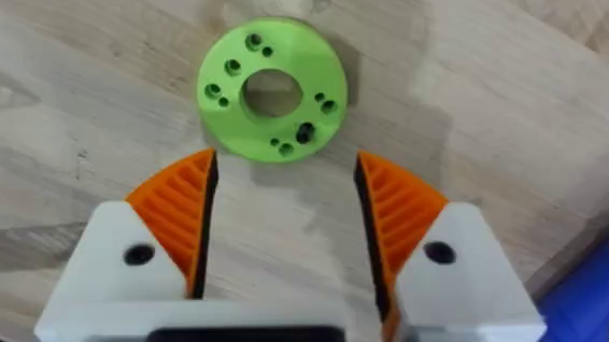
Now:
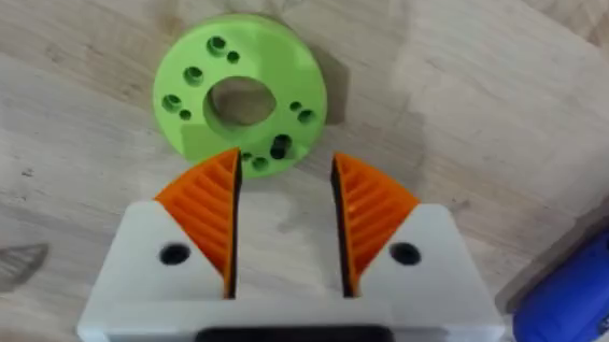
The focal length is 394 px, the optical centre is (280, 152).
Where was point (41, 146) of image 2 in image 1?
[97, 130]
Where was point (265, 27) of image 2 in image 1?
[295, 28]
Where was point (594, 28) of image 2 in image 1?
[591, 35]
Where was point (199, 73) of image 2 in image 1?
[237, 65]
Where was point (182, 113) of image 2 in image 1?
[221, 100]
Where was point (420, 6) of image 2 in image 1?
[431, 13]
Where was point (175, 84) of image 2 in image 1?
[217, 74]
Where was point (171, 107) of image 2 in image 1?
[212, 95]
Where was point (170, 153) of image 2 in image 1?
[207, 138]
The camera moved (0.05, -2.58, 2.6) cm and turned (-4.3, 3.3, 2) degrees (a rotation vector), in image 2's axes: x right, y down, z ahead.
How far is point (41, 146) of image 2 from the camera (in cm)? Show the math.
Same point in image 1: (97, 130)
Lens distortion: small
Without the rotation = (97, 130) rotated by (4.3, -3.3, -2) degrees = (66, 106)
Parallax in y = 106 - 146 = -40 px
Pixels from centre = 106 - 152 = -46 px
Depth = (focal length * move down - pixels from centre * move ahead) / parallax = (394 * (-2.58) - (-46) * 2.6) / (-40) = (-1016.52 - (-119.6)) / (-40) = -896.92 / (-40) = 22.4 cm
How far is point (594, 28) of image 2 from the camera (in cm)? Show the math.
Same point in image 1: (591, 35)
Lens distortion: small
Without the rotation = (591, 35) rotated by (4.3, -3.3, -2) degrees = (558, -3)
Parallax in x = 558 - 594 = -36 px
Pixels from centre = 558 - 280 = 278 px
Depth = (focal length * move right - pixels from centre * move ahead) / parallax = (394 * 0.05 - 278 * 2.6) / (-36) = (19.7 - 722.8) / (-36) = -703.1 / (-36) = 19.5 cm
